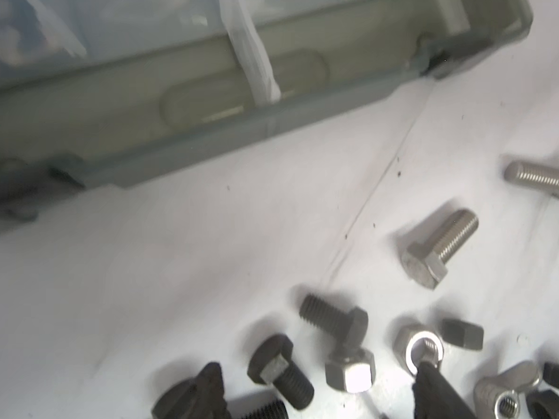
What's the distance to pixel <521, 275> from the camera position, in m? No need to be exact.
About 0.19 m from the camera.

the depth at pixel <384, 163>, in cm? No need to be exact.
The depth is 19 cm.

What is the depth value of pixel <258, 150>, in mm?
181 mm, roughly.

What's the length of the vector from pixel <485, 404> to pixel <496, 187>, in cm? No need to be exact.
It's about 12 cm.

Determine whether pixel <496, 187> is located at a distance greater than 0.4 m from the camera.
nope

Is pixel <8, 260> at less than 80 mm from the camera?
nope

